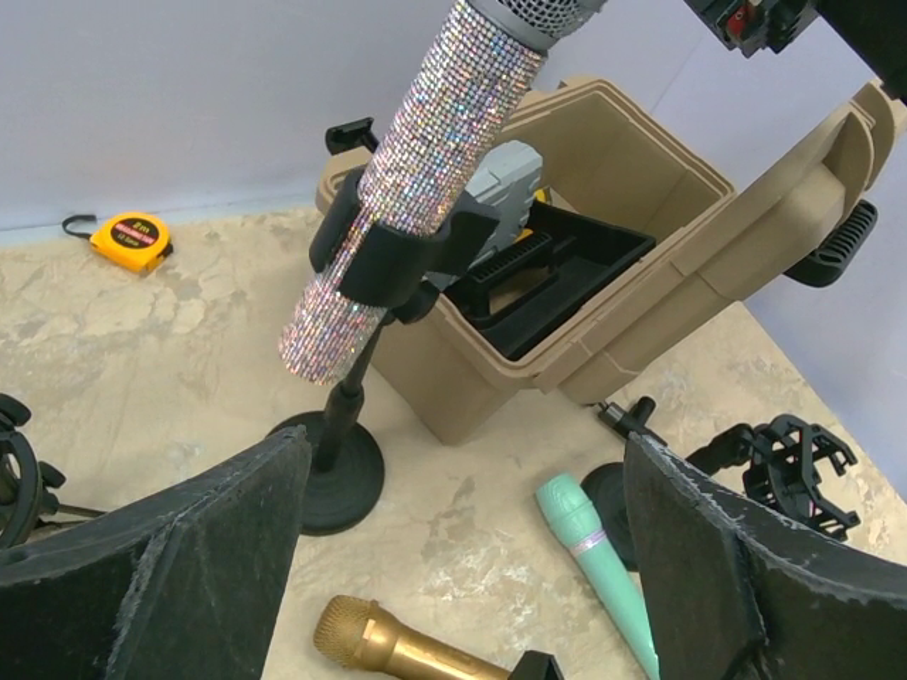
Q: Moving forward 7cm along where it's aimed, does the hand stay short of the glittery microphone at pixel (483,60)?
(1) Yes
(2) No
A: (1)
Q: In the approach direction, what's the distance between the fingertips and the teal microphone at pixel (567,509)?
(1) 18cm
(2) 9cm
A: (1)
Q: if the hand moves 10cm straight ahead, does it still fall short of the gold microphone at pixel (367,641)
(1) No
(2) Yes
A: (1)
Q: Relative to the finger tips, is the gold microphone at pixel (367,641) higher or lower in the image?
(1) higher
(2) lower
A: (2)
